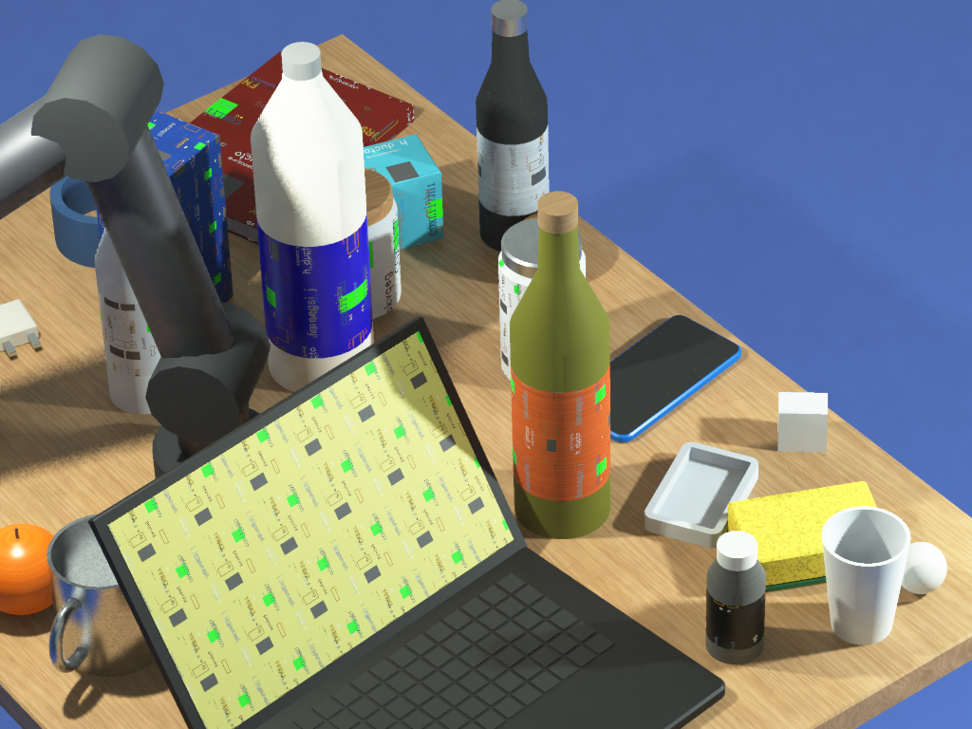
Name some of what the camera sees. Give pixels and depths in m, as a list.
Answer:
- cup [864, 571]: 2.838 m

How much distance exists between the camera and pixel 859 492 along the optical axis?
9.774 feet

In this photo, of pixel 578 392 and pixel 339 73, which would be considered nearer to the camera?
pixel 578 392

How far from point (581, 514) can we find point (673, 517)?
77 millimetres

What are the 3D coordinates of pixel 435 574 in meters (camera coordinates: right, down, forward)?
(-0.039, 0.160, 2.925)

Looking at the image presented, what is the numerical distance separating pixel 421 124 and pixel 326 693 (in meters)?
0.730

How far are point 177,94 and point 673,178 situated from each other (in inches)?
26.50

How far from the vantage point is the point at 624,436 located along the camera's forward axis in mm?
3078

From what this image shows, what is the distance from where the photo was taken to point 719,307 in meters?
4.658

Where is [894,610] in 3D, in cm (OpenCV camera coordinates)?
(30.8, 18.6, 289.2)

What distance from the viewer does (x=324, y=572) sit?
2.869 m

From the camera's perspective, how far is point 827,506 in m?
2.967

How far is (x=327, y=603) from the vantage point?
2869 millimetres

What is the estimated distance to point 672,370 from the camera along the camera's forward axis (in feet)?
10.296

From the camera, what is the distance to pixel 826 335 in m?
4.611

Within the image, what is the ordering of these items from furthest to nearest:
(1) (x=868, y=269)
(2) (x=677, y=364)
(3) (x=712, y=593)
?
(1) (x=868, y=269)
(2) (x=677, y=364)
(3) (x=712, y=593)

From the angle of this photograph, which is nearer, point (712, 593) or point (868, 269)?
point (712, 593)

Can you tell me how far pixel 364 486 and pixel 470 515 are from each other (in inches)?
3.91
